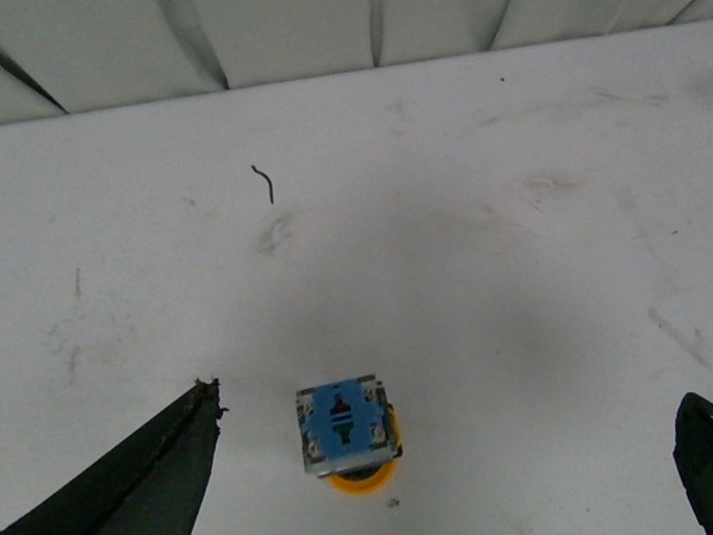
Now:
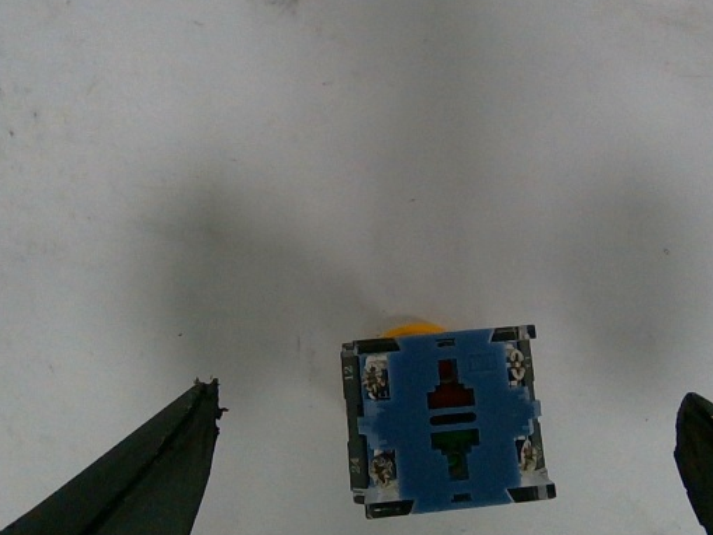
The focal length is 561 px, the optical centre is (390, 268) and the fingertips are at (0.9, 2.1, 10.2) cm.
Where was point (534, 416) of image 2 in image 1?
[378, 412]
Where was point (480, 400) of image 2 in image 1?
[353, 409]
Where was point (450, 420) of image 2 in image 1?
[340, 419]
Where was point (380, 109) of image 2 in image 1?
[324, 299]
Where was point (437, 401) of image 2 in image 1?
[334, 411]
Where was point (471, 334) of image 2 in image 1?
[347, 381]
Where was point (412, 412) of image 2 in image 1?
[323, 417]
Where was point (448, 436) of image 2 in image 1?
[340, 426]
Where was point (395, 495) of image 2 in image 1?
[319, 454]
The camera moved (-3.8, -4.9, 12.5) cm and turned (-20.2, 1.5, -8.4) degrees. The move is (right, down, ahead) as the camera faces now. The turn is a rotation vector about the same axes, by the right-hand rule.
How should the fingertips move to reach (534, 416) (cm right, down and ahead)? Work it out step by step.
Same point in image 1: (378, 412)
Lens distortion: small
Corrected for the turn = (378, 412) rotated by (20.2, -1.5, 8.4) degrees = (358, 207)
Parallax in y = 207 - 416 = -209 px
Pixels from centre = 207 - 268 = -61 px
Depth = (focal length * move down - pixels from centre * move ahead) / parallax = (561 * (-4.9) - (-61) * 12.5) / (-209) = (-2748.9 - (-762.5)) / (-209) = -1986.4 / (-209) = 9.5 cm
Right of the camera = (x - centre x) * depth / focal length = (534 - 390) * 9.5 / 561 = 2.4 cm
Down from the camera = (y - centre y) * depth / focal length = (416 - 268) * 9.5 / 561 = 2.5 cm
From the fingertips = (right, down, depth) - fingertips = (2.4, 2.5, 9.5) - (0.9, 2.1, 10.2) = (1.5, 0.4, -0.7) cm
Between the fingers? yes
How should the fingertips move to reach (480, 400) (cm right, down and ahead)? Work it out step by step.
Same point in image 1: (353, 409)
Lens distortion: small
Corrected for the turn = (353, 409) rotated by (20.2, -1.5, 8.4) degrees = (334, 201)
Parallax in y = 201 - 400 = -199 px
Pixels from centre = 201 - 268 = -67 px
Depth = (focal length * move down - pixels from centre * move ahead) / parallax = (561 * (-4.9) - (-67) * 12.5) / (-199) = (-2748.9 - (-837.5)) / (-199) = -1911.4 / (-199) = 9.6 cm
Right of the camera = (x - centre x) * depth / focal length = (480 - 390) * 9.6 / 561 = 1.5 cm
Down from the camera = (y - centre y) * depth / focal length = (400 - 268) * 9.6 / 561 = 2.3 cm
From the fingertips = (right, down, depth) - fingertips = (1.5, 2.3, 9.6) - (0.9, 2.1, 10.2) = (0.6, 0.2, -0.6) cm
Between the fingers? yes
